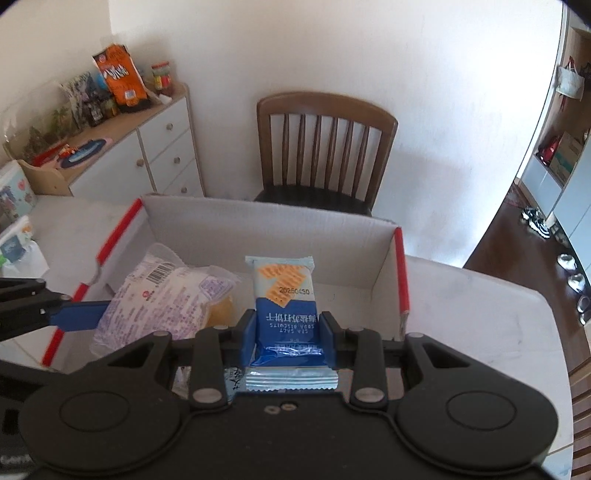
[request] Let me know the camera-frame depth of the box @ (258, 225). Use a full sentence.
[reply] The image puts the box @ (258, 225) at a depth of 27.7 centimetres.
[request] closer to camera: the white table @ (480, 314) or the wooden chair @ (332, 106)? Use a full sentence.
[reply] Depth-wise, of the white table @ (480, 314) and the wooden chair @ (332, 106), the nearer is the white table.
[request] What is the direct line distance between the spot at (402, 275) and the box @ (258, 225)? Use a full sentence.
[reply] A straight line from the spot at (402, 275) to the box @ (258, 225) would be 14.8 centimetres long.
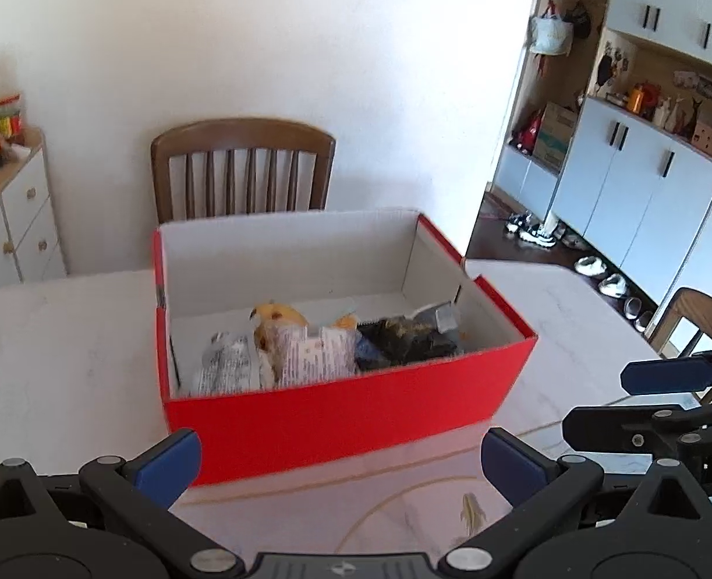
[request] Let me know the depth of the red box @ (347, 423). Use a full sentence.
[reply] The image puts the red box @ (347, 423) at a depth of 29.3 centimetres.
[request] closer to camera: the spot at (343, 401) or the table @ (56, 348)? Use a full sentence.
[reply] Depth-wise, of the spot at (343, 401) and the table @ (56, 348), the nearer is the spot at (343, 401).
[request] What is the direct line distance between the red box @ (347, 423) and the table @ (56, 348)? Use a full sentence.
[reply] A straight line from the red box @ (347, 423) to the table @ (56, 348) would be 31.3 centimetres long.
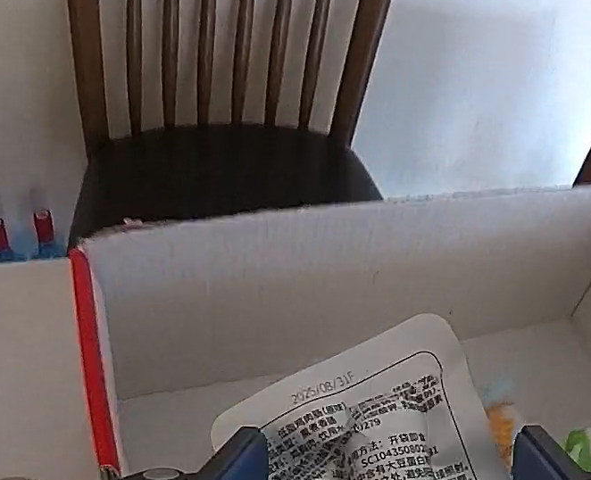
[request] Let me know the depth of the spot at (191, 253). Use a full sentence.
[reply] The image puts the spot at (191, 253) at a depth of 26.5 centimetres.
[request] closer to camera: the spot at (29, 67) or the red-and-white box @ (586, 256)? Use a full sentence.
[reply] Depth-wise, of the spot at (29, 67) and the red-and-white box @ (586, 256), the nearer is the red-and-white box @ (586, 256).
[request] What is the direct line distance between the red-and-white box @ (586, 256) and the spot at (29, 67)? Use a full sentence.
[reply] A straight line from the red-and-white box @ (586, 256) to the spot at (29, 67) would be 86.6 centimetres long.
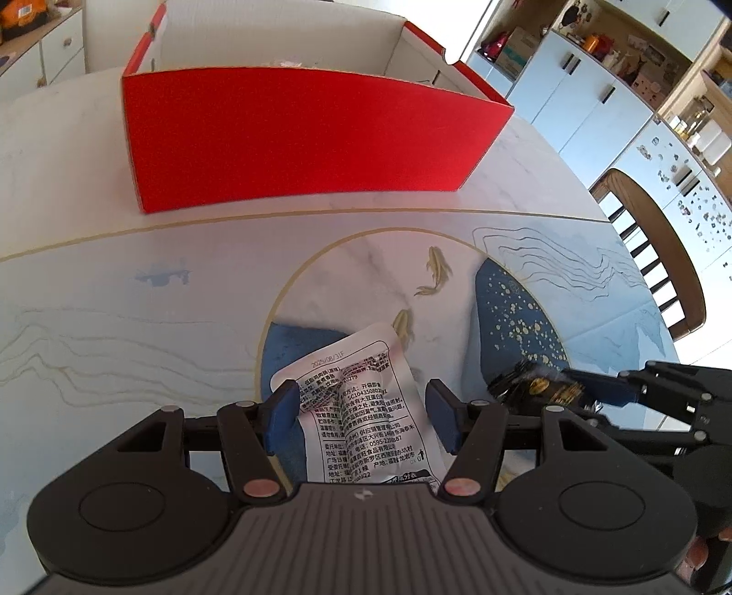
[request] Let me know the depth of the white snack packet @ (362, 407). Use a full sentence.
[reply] The image puts the white snack packet @ (362, 407) at a depth of 14.8 centimetres.
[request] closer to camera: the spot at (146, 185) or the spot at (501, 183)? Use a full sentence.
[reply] Depth-wise, of the spot at (146, 185) and the spot at (501, 183), the nearer is the spot at (146, 185).
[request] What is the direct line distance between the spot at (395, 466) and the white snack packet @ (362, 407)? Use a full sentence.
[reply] A straight line from the spot at (395, 466) to the white snack packet @ (362, 407) would be 3.1 centimetres long.
